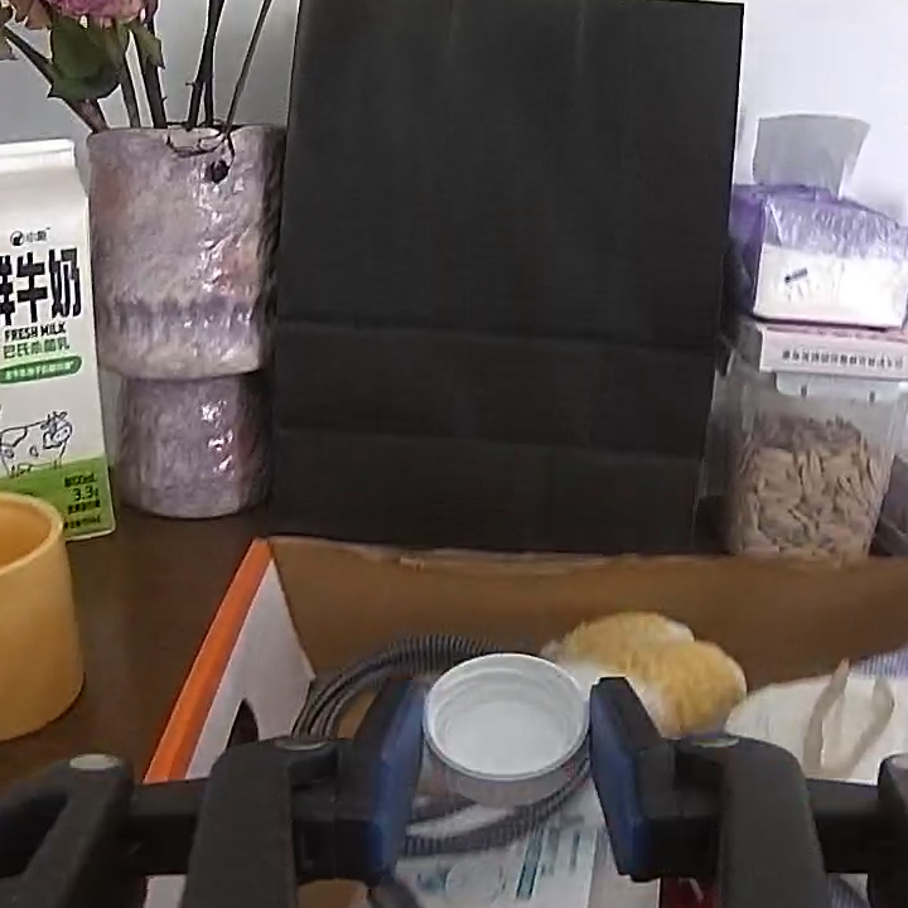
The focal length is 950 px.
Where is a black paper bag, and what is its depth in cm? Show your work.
Position in the image: (503, 172)
Endpoints: (284, 178), (725, 214)
Size in the image = √((725 - 284)² + (214 - 178)²) = 442 px
Real size ≈ 24.9 cm
Depth = focal length × real size / size in the image = 950 × 24.9 / 442 = 53.5 cm
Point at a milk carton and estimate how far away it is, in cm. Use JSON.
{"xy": [20, 194], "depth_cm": 45.8}
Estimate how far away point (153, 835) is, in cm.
9.1
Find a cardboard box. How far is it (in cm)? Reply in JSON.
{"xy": [308, 604], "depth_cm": 39.0}
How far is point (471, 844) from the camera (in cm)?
24.0
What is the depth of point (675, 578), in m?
0.393
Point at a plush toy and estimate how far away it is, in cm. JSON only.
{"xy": [686, 677], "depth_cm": 30.8}
